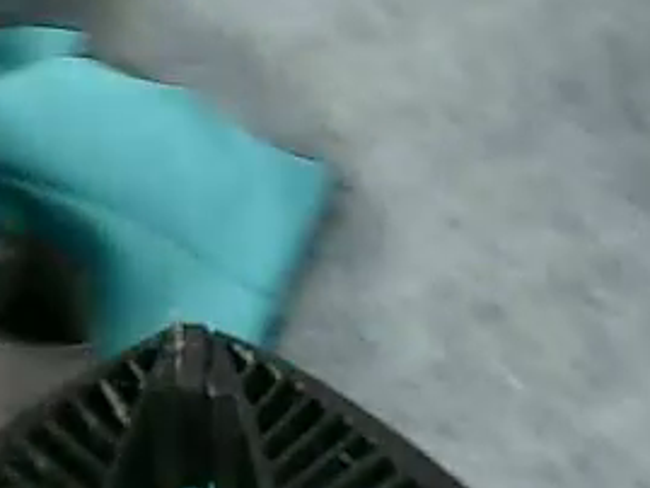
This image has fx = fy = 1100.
<question>Next: the spot at (x=15, y=320) or the spot at (x=523, y=218), which is closer to the camera? Tell me briefly.</question>
<answer>The spot at (x=15, y=320) is the nearer one.</answer>
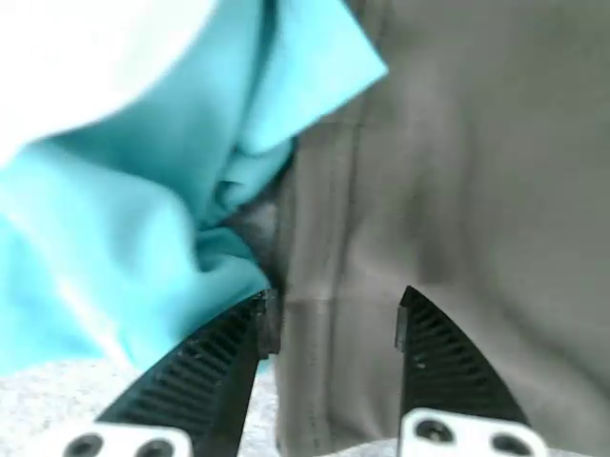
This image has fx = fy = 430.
<question>Next: the spot at (x=288, y=414) or the olive shirt at (x=457, y=162), which is closer to the camera? Tell me briefly.</question>
<answer>The olive shirt at (x=457, y=162) is the nearer one.</answer>
